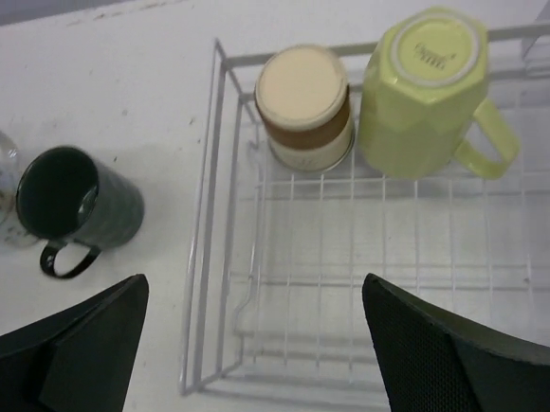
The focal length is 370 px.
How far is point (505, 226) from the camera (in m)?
0.328
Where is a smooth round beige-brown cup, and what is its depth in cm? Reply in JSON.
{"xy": [302, 89], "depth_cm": 25.8}
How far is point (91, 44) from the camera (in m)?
0.478
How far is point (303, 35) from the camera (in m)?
0.412
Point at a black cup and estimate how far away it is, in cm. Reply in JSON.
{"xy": [72, 199], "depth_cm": 40.4}
